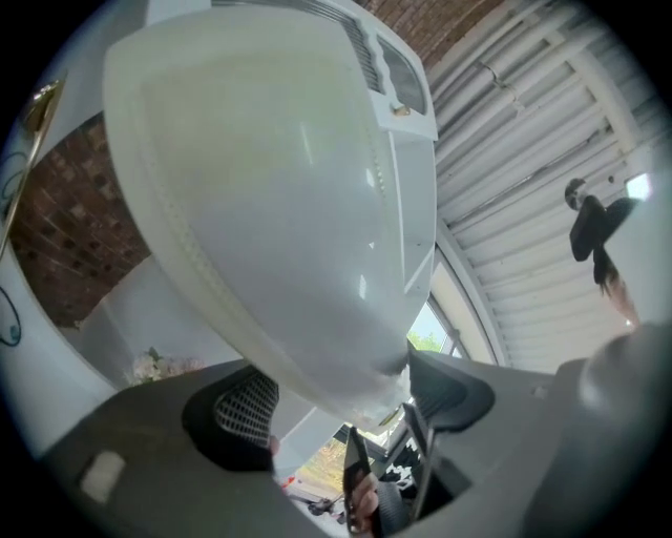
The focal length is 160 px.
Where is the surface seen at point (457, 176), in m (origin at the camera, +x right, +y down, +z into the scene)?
(0.973, -0.782, 1.008)

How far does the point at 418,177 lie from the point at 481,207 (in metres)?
1.098

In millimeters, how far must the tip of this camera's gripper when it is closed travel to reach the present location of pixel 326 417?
531

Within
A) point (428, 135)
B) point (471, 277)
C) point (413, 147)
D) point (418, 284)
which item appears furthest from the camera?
point (471, 277)

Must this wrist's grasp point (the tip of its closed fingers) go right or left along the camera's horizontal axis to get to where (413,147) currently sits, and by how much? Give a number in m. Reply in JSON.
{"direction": "right", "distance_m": 0.234}

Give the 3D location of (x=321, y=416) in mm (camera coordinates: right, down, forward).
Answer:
(-57, 487, 416)

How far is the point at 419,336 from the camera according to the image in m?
1.341

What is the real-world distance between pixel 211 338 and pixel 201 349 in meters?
0.065

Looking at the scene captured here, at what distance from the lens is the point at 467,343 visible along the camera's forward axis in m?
1.452

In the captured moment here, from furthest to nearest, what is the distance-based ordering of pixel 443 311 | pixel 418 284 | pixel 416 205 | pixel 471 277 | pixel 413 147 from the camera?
pixel 443 311
pixel 471 277
pixel 418 284
pixel 416 205
pixel 413 147

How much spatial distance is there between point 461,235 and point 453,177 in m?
0.548

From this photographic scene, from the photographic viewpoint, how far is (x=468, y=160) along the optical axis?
86.6 centimetres

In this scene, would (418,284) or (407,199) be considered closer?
(407,199)

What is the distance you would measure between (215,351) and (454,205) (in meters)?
1.879

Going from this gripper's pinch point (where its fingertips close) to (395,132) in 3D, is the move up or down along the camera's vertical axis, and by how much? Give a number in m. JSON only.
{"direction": "up", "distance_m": 0.312}

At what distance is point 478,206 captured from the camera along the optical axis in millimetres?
1027

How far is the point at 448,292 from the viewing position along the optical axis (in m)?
1.327

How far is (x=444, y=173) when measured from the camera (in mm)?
1065

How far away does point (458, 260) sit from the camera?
120.8cm

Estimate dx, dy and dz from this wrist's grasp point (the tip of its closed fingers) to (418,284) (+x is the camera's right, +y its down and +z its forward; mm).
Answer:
(376, 11, 607)

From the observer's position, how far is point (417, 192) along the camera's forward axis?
0.499 m

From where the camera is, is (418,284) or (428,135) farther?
(418,284)

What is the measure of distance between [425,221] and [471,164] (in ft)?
3.298

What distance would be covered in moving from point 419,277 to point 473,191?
103.8cm

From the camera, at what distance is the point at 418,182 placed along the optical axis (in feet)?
1.554

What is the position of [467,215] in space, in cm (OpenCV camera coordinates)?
(114.6, -49.0, 114.0)

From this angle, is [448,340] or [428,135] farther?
[448,340]
